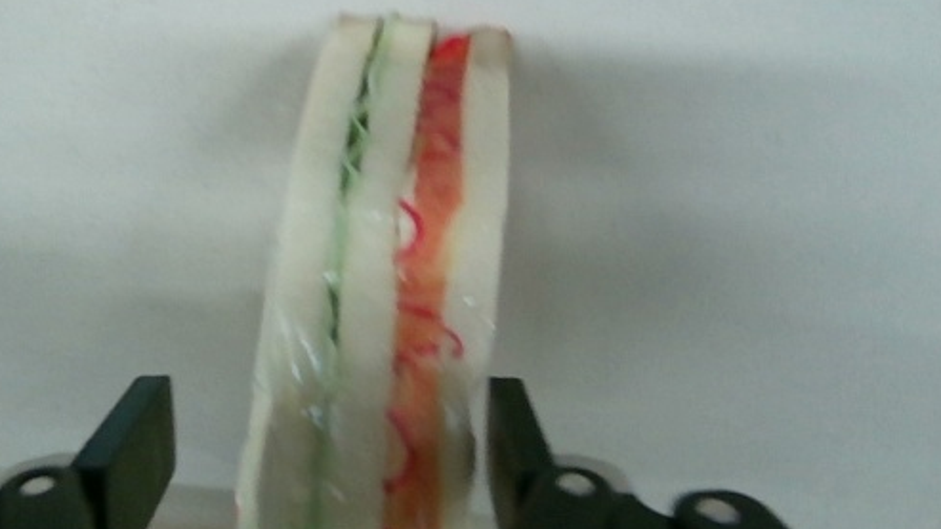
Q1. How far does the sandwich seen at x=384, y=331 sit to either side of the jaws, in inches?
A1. 0.4 in right

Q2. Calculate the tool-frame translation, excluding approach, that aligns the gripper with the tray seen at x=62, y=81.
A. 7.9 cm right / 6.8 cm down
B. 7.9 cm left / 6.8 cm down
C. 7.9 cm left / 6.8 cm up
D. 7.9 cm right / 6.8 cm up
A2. C

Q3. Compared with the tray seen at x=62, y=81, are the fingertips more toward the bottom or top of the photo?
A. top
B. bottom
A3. B

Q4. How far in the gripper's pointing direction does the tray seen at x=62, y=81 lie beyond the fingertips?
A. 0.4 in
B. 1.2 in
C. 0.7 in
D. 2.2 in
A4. D

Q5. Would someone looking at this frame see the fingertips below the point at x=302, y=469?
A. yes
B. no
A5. B

